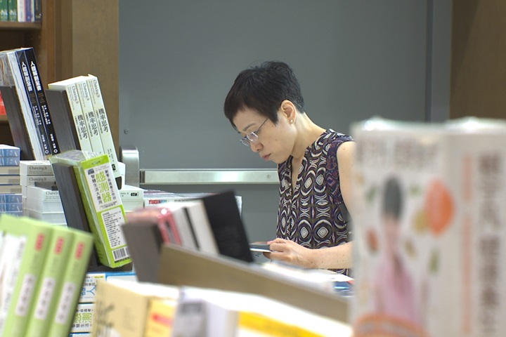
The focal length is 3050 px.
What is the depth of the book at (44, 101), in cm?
630.6
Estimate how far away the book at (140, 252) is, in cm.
416.3
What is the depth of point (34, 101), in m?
6.31
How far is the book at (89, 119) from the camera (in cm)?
598.2
